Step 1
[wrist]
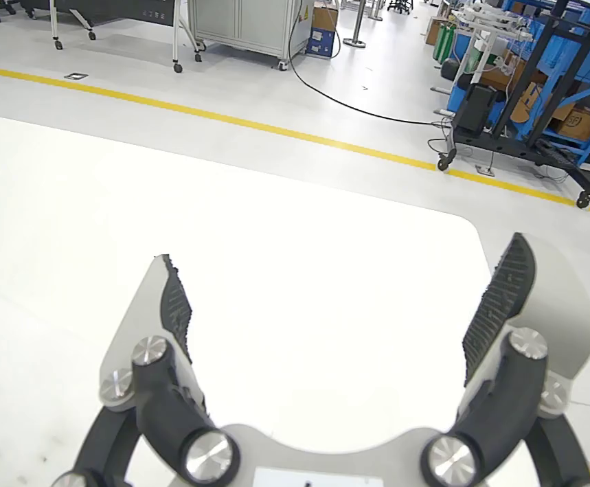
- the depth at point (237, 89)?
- 2.54 m.
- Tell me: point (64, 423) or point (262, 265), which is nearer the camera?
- Point (64, 423).
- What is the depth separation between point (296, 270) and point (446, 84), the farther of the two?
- 3.17 m.
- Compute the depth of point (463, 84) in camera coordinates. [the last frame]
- 2.72 m.
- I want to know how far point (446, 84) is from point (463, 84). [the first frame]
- 0.96 m.
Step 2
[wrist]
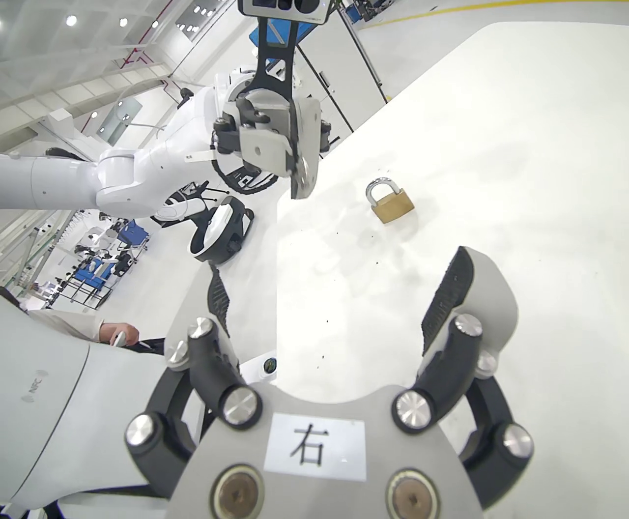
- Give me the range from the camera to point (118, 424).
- 0.27 m.
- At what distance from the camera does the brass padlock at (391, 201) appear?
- 0.29 m.
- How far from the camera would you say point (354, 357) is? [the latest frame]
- 0.23 m.
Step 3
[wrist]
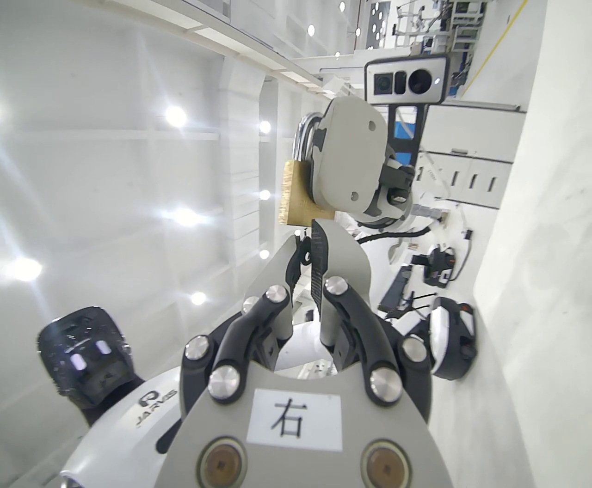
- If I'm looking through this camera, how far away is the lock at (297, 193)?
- 0.12 m.
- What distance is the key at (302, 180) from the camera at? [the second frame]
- 0.15 m.
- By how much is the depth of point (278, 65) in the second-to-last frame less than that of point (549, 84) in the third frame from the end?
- 1.84 m.
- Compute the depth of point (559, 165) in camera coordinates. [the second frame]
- 0.20 m.
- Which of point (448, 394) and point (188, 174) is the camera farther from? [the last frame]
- Point (188, 174).
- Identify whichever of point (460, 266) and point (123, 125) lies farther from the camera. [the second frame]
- Point (123, 125).
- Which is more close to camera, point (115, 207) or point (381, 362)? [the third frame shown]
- Point (381, 362).
